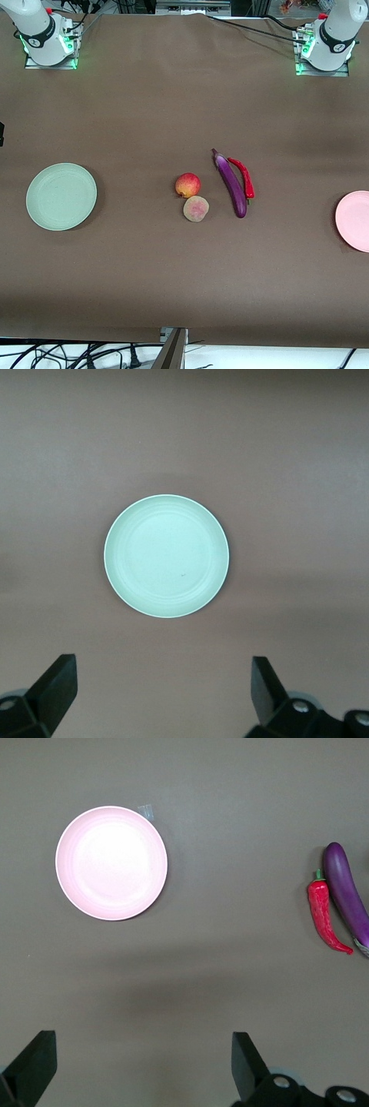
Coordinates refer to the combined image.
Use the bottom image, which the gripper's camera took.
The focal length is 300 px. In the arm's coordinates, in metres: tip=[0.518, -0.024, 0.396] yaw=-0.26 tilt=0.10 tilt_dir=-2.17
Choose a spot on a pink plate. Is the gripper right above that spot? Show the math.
Pink plate: pixel (111, 863)
Where the gripper would land: (165, 920)
Offset right in the picture ≈ -0.094 m
Offset up in the picture ≈ 0.106 m
Picture right, in the arm's axes = (cos(yaw), sin(yaw)) = (cos(-0.26), sin(-0.26)) = (0.966, -0.257)
Picture up, in the arm's axes = (-sin(yaw), cos(yaw)) = (0.257, 0.966)
Move = offset right × picture right + offset up × picture up = -0.094 × (0.966, -0.257) + 0.106 × (0.257, 0.966) = (-0.064, 0.127) m
New position = tip + move = (0.518, -0.024) + (-0.064, 0.127) = (0.454, 0.103) m
Length of the move = √((-0.064)² + 0.127²) = 0.142 m
Lined up (within 0.02 m)? 0.142 ≥ 0.02, so no
